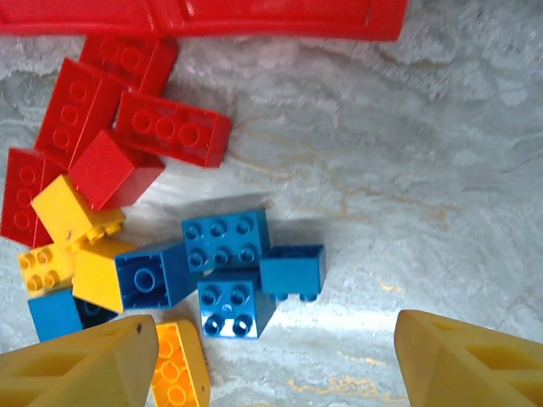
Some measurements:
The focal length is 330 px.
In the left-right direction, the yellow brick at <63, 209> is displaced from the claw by 13.1 centimeters left.
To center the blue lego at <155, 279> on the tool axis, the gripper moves 6.5 centimeters left and 4.3 centimeters down.
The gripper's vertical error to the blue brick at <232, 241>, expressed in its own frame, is 2.8 centimeters down.
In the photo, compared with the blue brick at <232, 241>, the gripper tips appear lower.
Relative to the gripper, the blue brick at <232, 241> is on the left.
